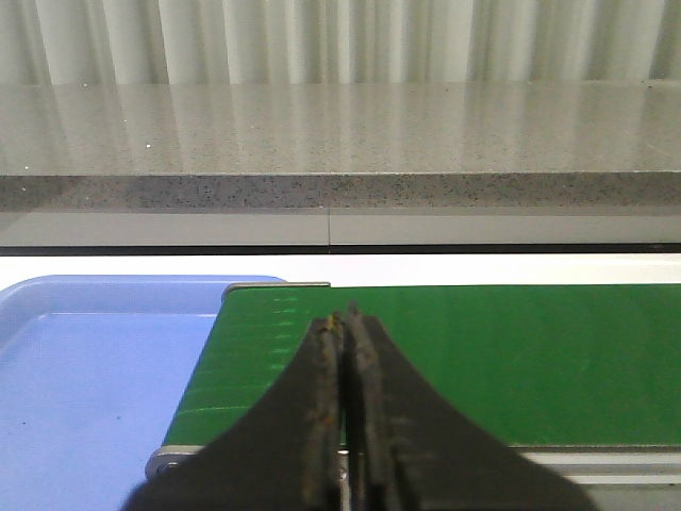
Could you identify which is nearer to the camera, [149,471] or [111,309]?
[149,471]

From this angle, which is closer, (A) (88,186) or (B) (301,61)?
(A) (88,186)

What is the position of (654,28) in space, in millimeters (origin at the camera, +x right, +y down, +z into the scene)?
(613, -398, 1027)

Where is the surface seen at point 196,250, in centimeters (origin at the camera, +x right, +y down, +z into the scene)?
(-16.5, 2.1, 59.5)

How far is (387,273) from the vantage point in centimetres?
53.9

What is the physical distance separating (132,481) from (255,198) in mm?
308

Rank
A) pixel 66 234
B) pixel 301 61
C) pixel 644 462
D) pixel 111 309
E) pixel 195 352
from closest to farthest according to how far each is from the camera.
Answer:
pixel 644 462
pixel 195 352
pixel 111 309
pixel 66 234
pixel 301 61

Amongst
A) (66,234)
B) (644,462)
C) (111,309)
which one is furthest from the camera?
(66,234)

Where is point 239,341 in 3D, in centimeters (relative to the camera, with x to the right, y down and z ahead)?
(-6.4, 6.9, 32.8)

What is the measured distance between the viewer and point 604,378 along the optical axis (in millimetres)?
291

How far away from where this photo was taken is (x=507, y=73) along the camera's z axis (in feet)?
3.481

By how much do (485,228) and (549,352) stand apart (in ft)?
0.911

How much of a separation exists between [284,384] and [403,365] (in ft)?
0.071

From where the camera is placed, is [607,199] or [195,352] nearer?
[195,352]

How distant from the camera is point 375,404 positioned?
79 mm

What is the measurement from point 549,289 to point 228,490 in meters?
0.358

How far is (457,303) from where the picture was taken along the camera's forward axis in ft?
1.188

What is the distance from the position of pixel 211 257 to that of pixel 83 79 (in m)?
0.675

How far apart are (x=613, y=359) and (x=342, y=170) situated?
0.323 meters

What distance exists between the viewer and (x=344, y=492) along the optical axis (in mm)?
128

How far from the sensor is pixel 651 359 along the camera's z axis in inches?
12.02

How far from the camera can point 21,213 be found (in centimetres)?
57.2

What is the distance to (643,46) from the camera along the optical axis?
1041 mm
